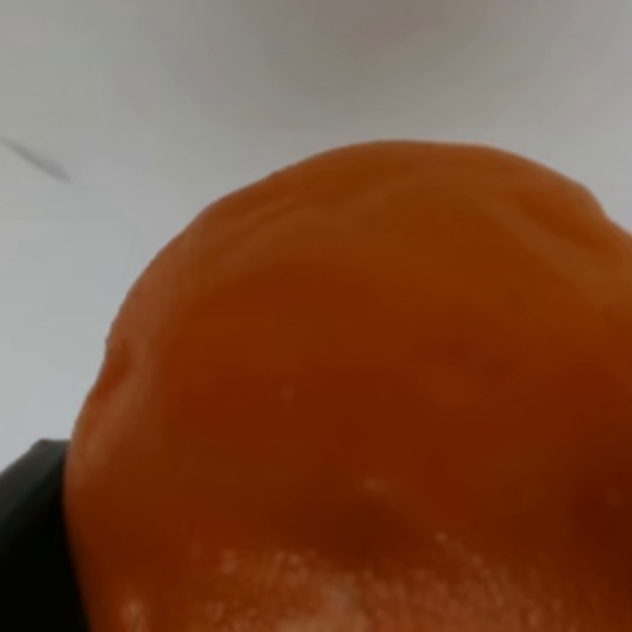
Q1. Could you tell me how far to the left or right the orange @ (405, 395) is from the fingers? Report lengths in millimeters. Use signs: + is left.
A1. 2

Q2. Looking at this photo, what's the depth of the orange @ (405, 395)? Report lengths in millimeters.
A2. 85

